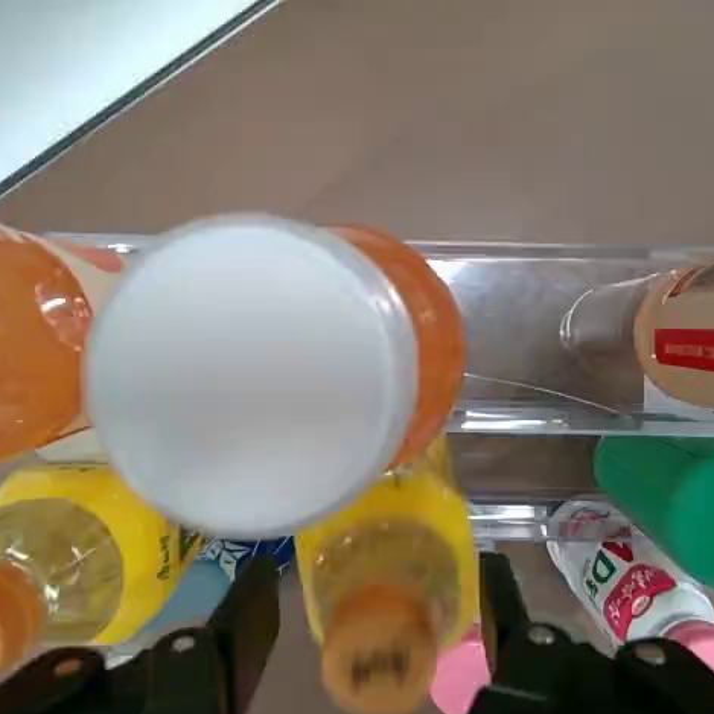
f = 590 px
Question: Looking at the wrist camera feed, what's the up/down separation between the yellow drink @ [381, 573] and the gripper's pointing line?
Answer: Moving 0.6 cm up aligns it.

